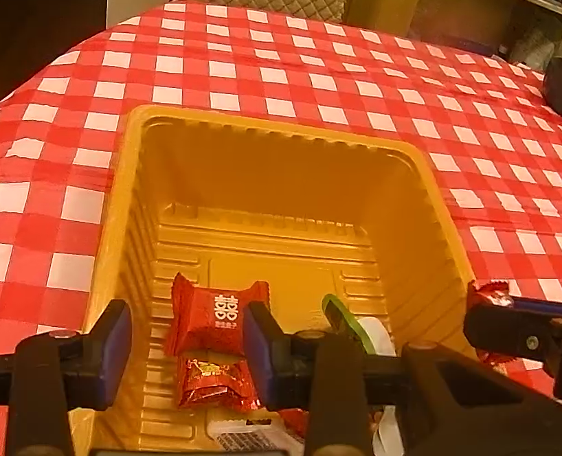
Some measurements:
> I want to know how far the point at (19, 137) is from the camera.
Approximately 36.7 cm
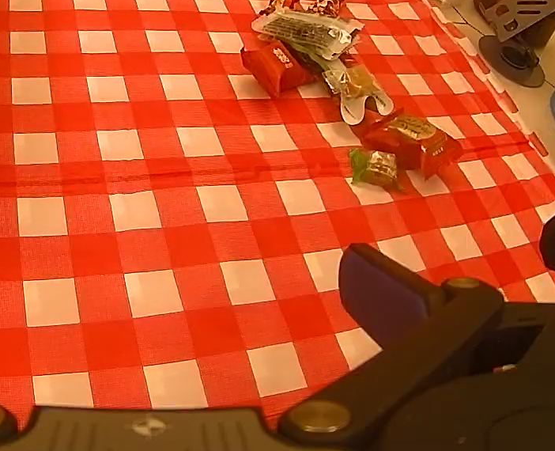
> I want to know how far the point at (492, 308) is from the camera.
Approximately 9.6 cm
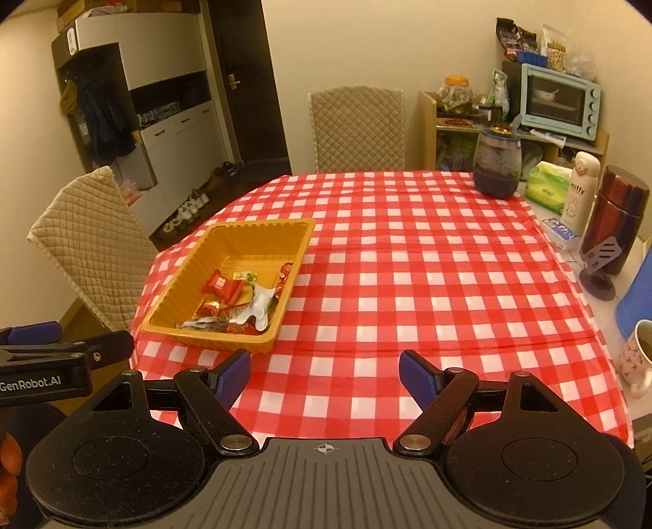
> I want to know how far the point at (206, 44) is from the camera.
Approximately 230.3 cm
